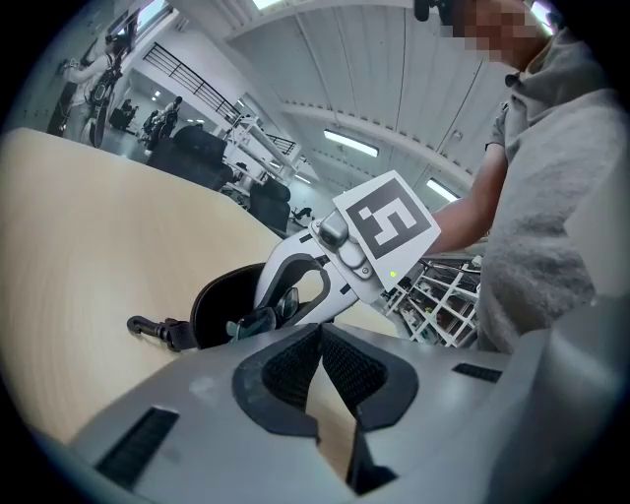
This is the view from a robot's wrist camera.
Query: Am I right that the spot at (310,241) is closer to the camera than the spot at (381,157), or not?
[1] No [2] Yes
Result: [2] Yes
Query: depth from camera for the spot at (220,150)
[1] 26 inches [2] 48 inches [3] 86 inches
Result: [1] 26 inches
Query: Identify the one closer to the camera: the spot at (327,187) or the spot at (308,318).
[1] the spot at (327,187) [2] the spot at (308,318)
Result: [2] the spot at (308,318)
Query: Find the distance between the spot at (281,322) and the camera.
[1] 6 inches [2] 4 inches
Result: [1] 6 inches
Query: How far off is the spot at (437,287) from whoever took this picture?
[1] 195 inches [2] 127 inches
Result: [2] 127 inches
